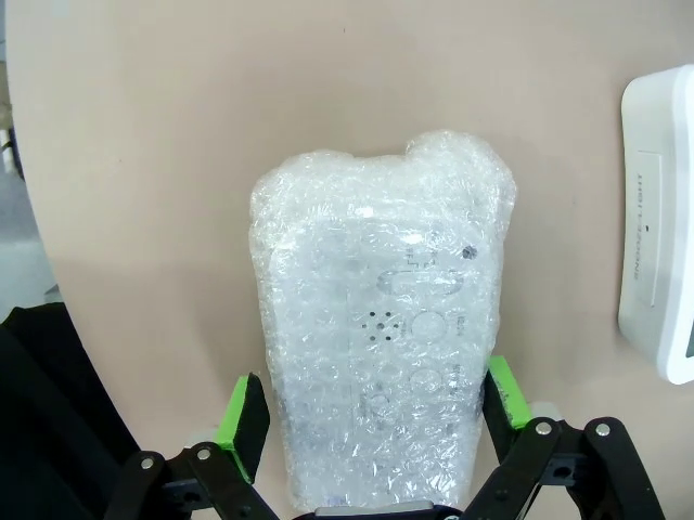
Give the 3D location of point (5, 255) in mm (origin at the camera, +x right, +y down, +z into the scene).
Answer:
(-1497, -39, 1266)

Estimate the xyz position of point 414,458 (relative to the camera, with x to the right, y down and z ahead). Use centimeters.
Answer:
(2.5, 7.0, 12.8)

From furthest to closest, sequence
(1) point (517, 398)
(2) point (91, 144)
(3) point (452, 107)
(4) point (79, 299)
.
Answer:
(4) point (79, 299), (2) point (91, 144), (3) point (452, 107), (1) point (517, 398)

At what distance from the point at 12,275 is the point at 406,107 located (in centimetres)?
188.6

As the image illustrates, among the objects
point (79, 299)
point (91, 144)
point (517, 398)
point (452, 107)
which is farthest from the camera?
point (79, 299)

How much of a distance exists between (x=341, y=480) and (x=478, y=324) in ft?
0.245

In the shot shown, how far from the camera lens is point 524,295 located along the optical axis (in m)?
0.169

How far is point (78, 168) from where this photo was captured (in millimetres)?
174

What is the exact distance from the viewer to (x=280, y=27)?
146 millimetres

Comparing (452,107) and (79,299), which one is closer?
(452,107)

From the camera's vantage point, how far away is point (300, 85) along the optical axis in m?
0.153

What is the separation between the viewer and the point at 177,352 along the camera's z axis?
19.8 centimetres

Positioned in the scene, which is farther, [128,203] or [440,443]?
[128,203]

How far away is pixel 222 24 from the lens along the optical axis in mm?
147

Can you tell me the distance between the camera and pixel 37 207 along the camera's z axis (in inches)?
7.24

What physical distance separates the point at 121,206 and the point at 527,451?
200 mm

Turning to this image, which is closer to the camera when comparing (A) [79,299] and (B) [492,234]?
(B) [492,234]

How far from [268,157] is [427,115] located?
7.0 centimetres

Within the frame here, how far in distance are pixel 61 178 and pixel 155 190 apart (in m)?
0.069

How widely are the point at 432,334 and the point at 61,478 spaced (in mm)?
304

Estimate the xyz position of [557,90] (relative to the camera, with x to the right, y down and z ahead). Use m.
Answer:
(0.092, -0.075, 0.141)

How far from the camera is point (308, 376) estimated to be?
11.8 cm

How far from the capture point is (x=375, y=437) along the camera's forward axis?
0.406 ft
